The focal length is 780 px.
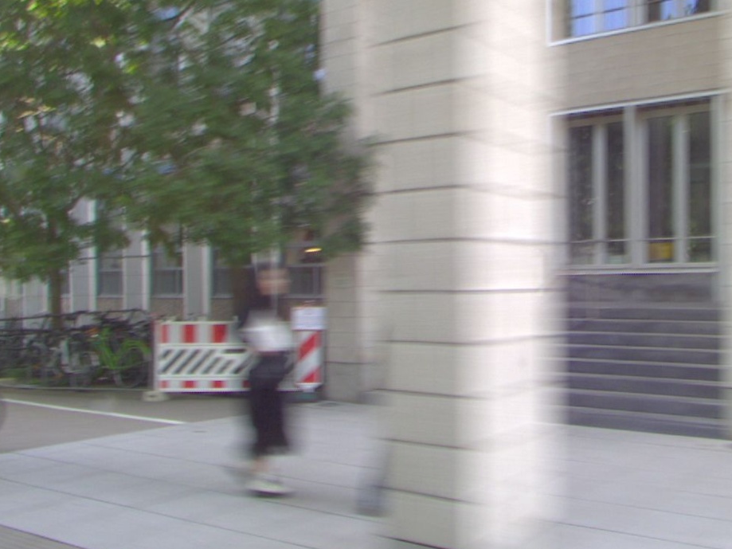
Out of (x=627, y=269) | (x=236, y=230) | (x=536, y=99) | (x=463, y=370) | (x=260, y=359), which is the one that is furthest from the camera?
(x=627, y=269)

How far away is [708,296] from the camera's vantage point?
41.5ft

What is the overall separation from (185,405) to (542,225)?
8.35m

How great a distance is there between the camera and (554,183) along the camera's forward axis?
3284mm

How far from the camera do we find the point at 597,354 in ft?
31.8

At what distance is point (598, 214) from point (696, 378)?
6.41 meters

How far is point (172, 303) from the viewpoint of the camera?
77.2ft

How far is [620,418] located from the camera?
8.16 metres

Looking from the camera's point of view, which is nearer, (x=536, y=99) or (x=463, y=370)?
(x=463, y=370)

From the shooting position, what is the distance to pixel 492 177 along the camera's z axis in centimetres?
310

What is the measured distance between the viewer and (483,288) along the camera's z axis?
3.06m

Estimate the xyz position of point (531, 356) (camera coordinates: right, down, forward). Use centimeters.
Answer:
(72, 34, 333)

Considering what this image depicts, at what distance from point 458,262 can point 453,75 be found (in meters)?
0.71

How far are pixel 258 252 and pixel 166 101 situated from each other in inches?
83.6

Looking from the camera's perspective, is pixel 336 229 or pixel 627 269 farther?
pixel 627 269

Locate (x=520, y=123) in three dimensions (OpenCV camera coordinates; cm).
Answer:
(66, -62, 328)

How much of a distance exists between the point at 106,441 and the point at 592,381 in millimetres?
5307

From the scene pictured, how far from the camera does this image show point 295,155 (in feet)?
34.2

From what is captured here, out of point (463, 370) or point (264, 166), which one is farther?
point (264, 166)

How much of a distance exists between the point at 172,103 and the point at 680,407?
693 cm

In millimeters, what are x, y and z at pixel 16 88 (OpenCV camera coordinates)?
(-4156, -2171, 10397)

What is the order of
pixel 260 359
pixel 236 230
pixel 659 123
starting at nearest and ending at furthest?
1. pixel 260 359
2. pixel 236 230
3. pixel 659 123

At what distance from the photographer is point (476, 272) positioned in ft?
9.97
